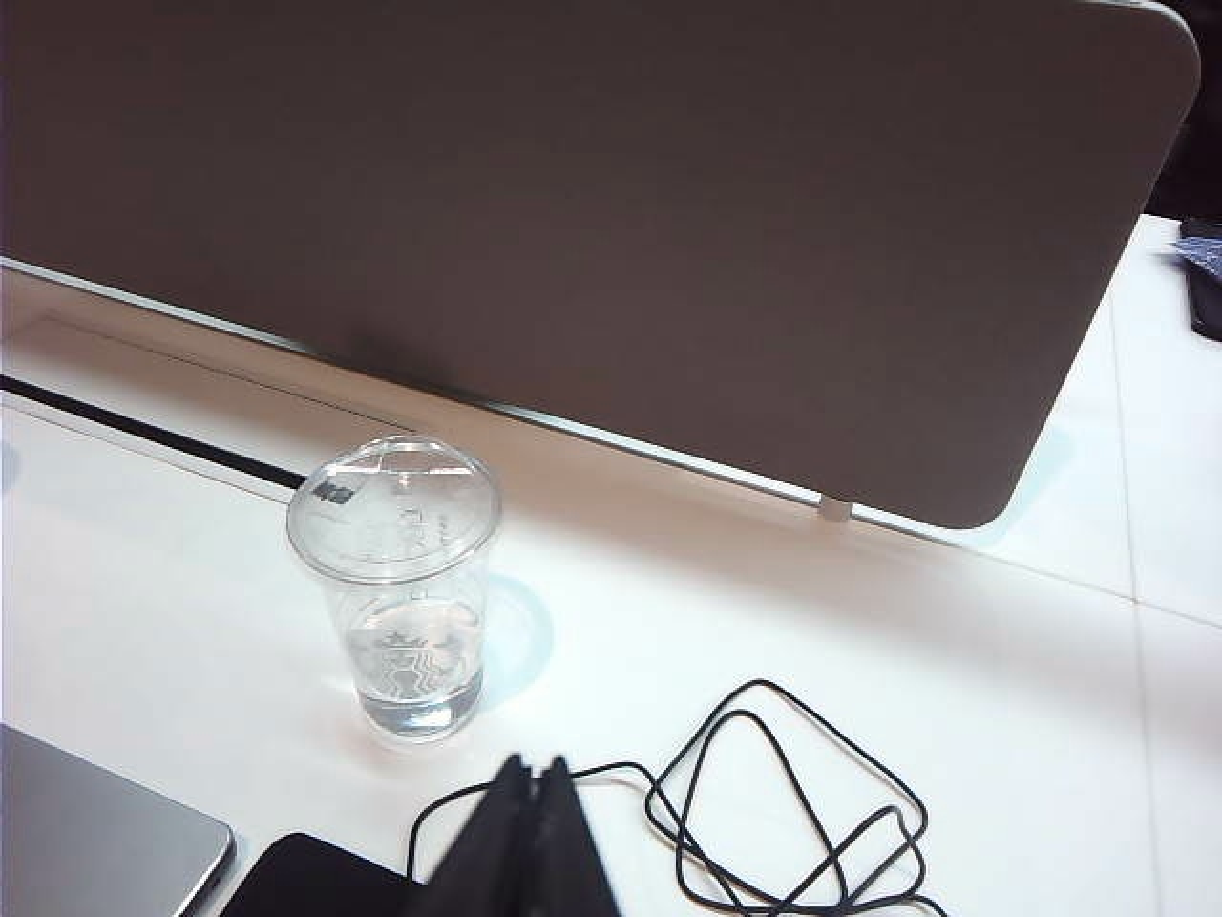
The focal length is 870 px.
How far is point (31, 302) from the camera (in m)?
0.783
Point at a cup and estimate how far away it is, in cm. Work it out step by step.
Position in the image: (392, 524)
Endpoints: (333, 620), (487, 553)
Size in pixels = sqrt((487 - 333)^2 + (620 - 553)^2) = 168 px
Real size ≈ 7.7 cm
Depth = focal length * real size / size in pixels = 870 * 7.7 / 168 = 39.9 cm
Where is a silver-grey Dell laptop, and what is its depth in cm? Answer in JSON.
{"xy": [100, 845], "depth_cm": 39.4}
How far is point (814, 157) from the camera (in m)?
0.459
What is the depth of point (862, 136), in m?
0.443
